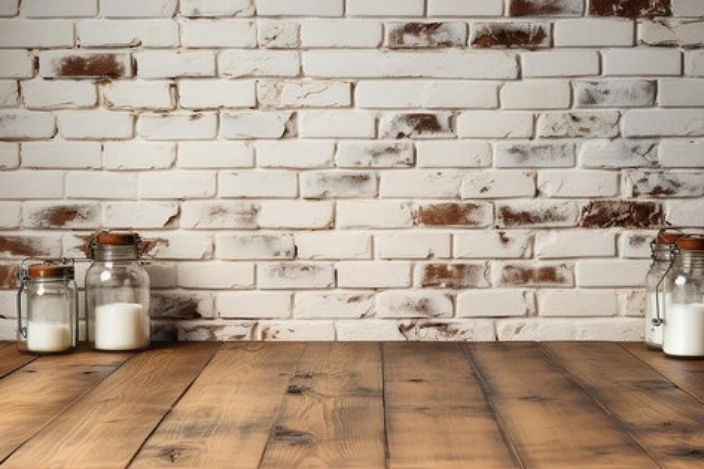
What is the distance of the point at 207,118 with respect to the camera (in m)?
2.36

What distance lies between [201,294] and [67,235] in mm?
348

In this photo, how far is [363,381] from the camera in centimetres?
188

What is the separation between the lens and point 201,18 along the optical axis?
236 cm

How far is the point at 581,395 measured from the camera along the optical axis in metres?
1.74

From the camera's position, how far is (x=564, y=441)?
4.64 feet

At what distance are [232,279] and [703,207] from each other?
1.13 meters

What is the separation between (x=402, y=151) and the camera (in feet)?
7.73

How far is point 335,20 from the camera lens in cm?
235

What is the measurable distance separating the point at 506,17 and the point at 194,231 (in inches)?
35.4

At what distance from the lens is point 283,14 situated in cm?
235

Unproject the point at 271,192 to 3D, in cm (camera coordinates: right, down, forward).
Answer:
(-19, -10, 236)

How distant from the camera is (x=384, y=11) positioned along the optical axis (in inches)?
92.4

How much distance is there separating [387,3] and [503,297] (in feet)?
2.45

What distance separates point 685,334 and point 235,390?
0.97 meters

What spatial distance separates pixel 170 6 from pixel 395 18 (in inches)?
20.9

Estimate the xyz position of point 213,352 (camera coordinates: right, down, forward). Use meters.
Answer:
(-0.31, 0.26, 2.22)

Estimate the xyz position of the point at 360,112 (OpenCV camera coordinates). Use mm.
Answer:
(21, -289, 2355)
